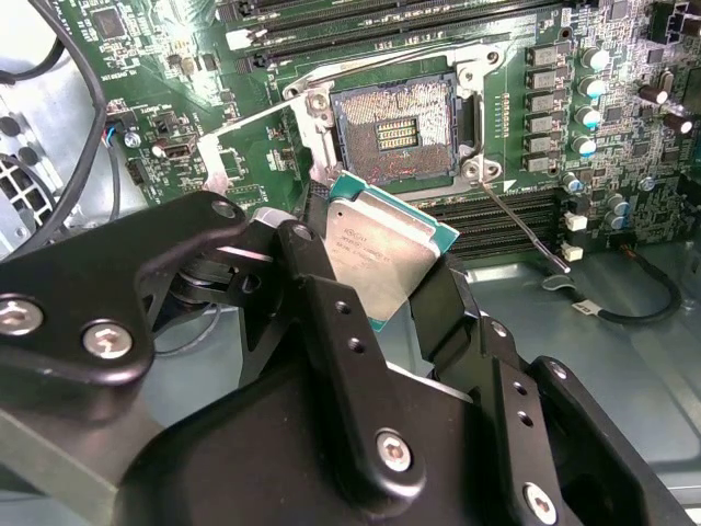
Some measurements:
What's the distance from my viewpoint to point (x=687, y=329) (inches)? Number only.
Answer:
8.1
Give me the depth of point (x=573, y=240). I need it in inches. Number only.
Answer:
9.1
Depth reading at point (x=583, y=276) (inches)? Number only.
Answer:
9.7
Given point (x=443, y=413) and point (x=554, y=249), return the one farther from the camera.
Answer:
point (x=554, y=249)
